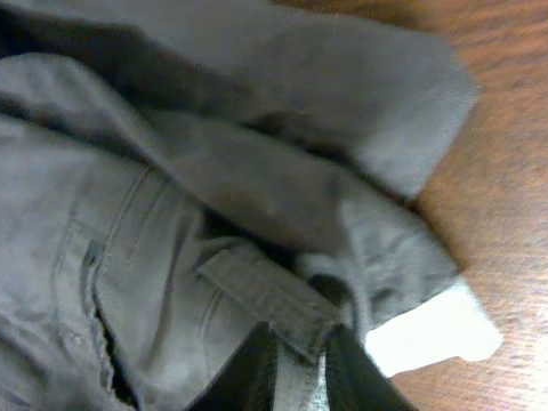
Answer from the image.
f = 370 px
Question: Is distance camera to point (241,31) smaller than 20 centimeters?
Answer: yes

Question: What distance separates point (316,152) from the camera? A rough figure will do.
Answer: 13 centimeters

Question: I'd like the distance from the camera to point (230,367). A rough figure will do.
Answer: 7 centimeters

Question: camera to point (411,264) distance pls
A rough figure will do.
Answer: 13 centimeters

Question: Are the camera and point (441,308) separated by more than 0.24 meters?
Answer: no

